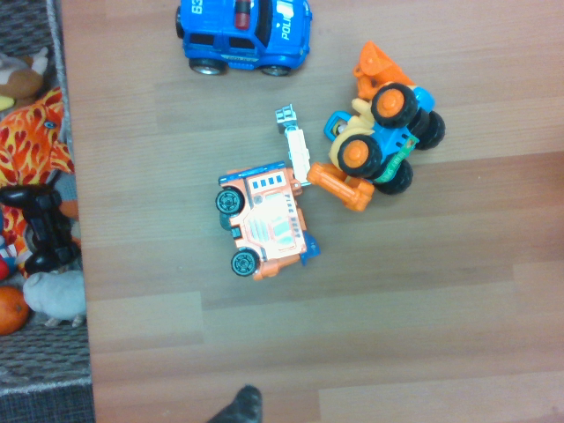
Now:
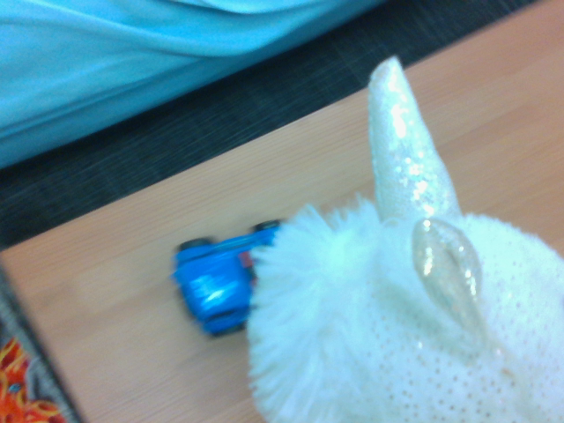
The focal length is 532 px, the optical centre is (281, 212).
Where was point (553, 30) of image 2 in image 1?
out of view
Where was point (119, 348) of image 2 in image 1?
[118, 53]
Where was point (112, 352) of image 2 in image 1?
[111, 55]
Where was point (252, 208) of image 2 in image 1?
out of view
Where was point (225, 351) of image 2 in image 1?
[199, 87]
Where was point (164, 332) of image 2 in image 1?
[156, 55]
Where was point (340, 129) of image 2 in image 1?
out of view
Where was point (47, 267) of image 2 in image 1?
out of view
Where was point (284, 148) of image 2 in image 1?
out of view
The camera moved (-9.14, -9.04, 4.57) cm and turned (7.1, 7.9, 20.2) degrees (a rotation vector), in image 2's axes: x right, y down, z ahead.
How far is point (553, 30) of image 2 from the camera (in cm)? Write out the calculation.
Same point in image 1: out of view, so can't triangulate
Depth ≈ 36.8 cm
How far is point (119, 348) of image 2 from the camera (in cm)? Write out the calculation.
Same point in image 1: (118, 53)
Lens distortion: small
Corrected for the turn = (118, 53) rotated by (-7.1, -7.9, -20.2) degrees = (4, 195)
Disparity in y = 195 - 348 = -153 px
Pixels from centre = 195 - 212 = -17 px
Depth = (focal length × move down - pixels from centre × move ahead) / disparity = (532 × (-9.04) - (-17) × 4.57) / (-153) = (-4809.28 - (-77.69)) / (-153) = -4731.59 / (-153) = 30.9 cm
